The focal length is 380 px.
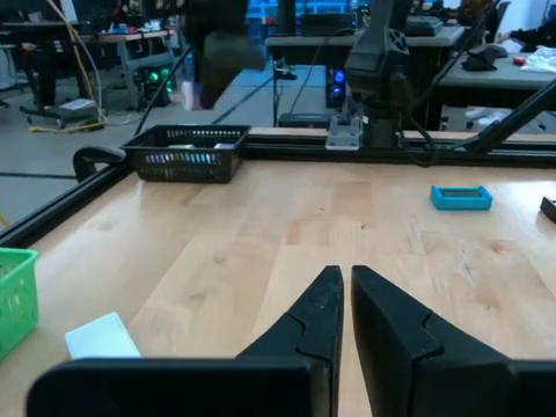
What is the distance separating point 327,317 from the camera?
0.071 m

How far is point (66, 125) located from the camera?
12.006 feet

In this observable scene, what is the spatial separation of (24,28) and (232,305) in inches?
163.42

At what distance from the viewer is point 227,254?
1.189 feet

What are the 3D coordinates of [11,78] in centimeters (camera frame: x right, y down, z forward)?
(-266.9, -130.8, 398.2)

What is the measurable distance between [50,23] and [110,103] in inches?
32.49

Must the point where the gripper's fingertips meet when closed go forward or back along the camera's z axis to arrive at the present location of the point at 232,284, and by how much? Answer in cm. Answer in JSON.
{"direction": "forward", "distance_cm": 21.4}

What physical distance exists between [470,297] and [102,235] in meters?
0.360

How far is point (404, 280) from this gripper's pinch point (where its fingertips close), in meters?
0.225

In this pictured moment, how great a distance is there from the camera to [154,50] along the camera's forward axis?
4300 millimetres

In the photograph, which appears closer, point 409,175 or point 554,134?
point 409,175

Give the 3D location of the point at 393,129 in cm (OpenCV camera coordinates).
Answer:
(17.3, -11.9, 55.0)

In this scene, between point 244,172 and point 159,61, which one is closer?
point 244,172

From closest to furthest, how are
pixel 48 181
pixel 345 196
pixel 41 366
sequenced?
pixel 41 366 < pixel 345 196 < pixel 48 181

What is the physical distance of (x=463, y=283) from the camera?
304mm

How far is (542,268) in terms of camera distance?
0.314 metres

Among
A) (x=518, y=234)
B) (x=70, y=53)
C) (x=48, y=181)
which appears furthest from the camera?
(x=70, y=53)

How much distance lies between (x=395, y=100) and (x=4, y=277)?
0.476 metres

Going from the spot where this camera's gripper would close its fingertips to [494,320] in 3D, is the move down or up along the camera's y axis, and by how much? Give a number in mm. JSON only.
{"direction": "down", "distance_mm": 63}

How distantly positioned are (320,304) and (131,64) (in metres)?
4.347

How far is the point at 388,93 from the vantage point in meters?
0.517

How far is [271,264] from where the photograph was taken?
345 mm

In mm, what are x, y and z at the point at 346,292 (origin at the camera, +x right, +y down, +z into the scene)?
(57, 68, 301)

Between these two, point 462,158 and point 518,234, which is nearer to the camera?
point 518,234

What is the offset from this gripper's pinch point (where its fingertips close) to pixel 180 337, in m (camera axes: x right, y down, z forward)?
(-0.088, 0.072, 0.164)

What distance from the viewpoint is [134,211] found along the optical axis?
452 millimetres

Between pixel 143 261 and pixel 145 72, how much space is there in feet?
13.805
